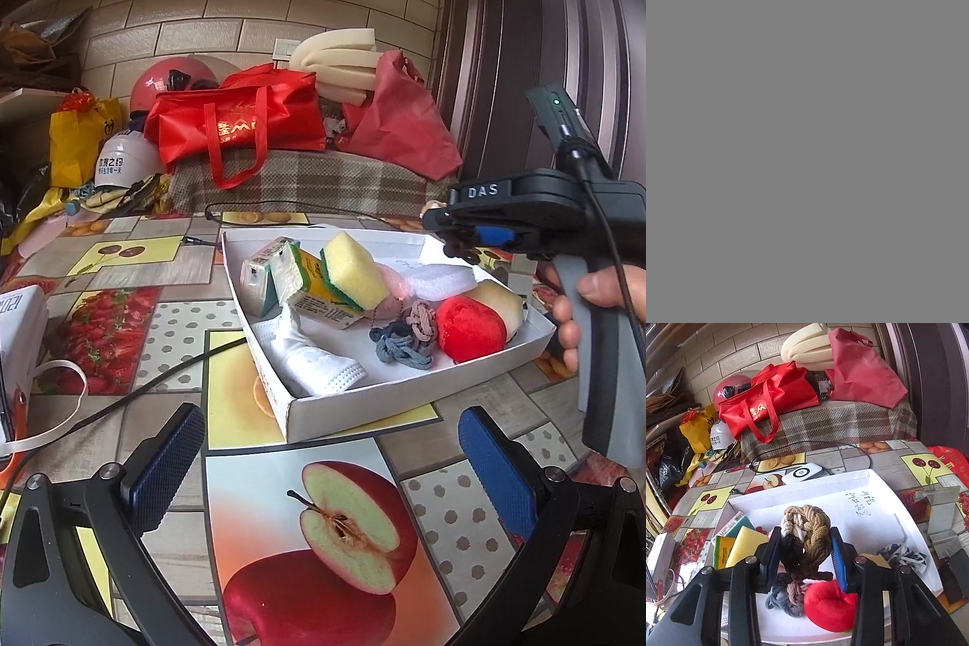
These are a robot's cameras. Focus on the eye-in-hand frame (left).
<question>Can you estimate how far the fruit-patterned tablecloth near (x=316, y=522) is from the tray near (x=361, y=408)? Give it in m. No need to be exact. Reply in plain English.</question>
<answer>Best guess: 0.07 meters.</answer>
<question>How long would a straight line from the white sock near (x=311, y=353) to the white foam sheet near (x=440, y=281) be? Give it in m. No need to be exact. Reply in plain English.</question>
<answer>They're about 0.13 meters apart.</answer>
<question>How far does the white sock near (x=311, y=353) lie from the point of view of this shot? Give it in m. No need to be exact. Reply in plain English.</question>
<answer>Roughly 0.18 meters from the viewpoint.</answer>
<question>Could you check which is nearer to the camera, the fruit-patterned tablecloth near (x=316, y=522) or the red plush heart near (x=470, y=328)? Reply in plain English.</question>
<answer>The closer one is the fruit-patterned tablecloth.</answer>
<question>What is the distance between the camera and the tray near (x=361, y=408)? Give it in m. No need to be exact. Reply in plain English.</question>
<answer>I'd say 0.17 meters.</answer>
<question>Depth estimate for point (x=271, y=476), please. Give it in m. No need to be exact. Reply in plain English.</question>
<answer>Maybe 0.15 meters.</answer>
<question>Which object, the white foam sheet near (x=440, y=281) or point (x=405, y=517), has more distance to the camera? Reply in plain English.</question>
<answer>Looks like the white foam sheet near (x=440, y=281).</answer>
